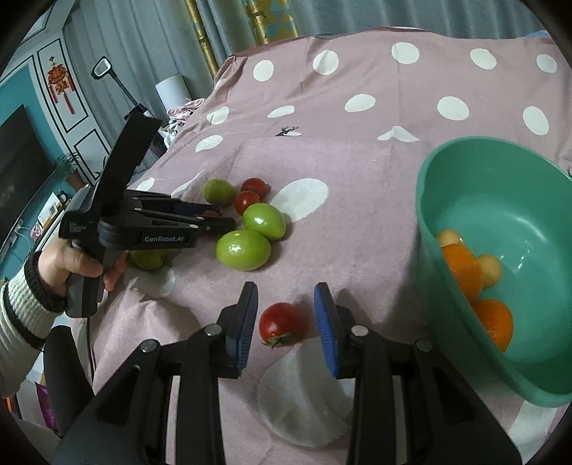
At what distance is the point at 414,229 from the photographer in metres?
0.14

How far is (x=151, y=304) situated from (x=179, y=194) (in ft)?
0.56

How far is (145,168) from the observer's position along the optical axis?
1865mm

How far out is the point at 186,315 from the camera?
17.1cm

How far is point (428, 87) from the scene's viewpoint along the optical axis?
1.012 ft

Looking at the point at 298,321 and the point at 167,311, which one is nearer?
the point at 298,321

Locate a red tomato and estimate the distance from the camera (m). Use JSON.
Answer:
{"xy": [281, 324], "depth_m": 0.117}

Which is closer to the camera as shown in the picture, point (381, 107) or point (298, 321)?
point (298, 321)

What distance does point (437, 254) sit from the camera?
74 mm

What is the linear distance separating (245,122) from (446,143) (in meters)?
0.49

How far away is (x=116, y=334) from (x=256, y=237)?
0.527 feet

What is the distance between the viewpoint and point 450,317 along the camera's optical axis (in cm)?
6.8

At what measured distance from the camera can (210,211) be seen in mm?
241

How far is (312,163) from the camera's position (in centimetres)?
26.2

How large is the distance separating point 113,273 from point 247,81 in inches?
24.22

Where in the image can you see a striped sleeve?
(21, 315)

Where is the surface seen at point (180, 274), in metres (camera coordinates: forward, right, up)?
(0.214, -0.115, -0.044)

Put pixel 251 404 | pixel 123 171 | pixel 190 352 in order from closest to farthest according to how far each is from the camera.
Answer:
1. pixel 190 352
2. pixel 251 404
3. pixel 123 171

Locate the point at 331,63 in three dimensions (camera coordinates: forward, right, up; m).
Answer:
(0.412, 0.107, 0.416)
